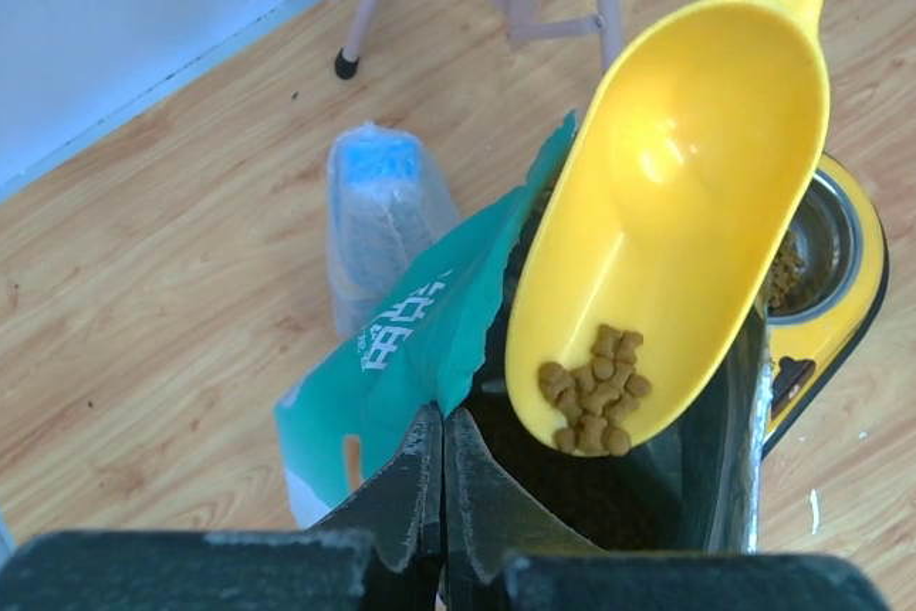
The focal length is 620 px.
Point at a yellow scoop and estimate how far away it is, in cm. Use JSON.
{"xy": [696, 152], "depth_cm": 16.9}
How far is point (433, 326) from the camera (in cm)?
15.5
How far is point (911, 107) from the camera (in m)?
0.51
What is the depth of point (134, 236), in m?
0.53
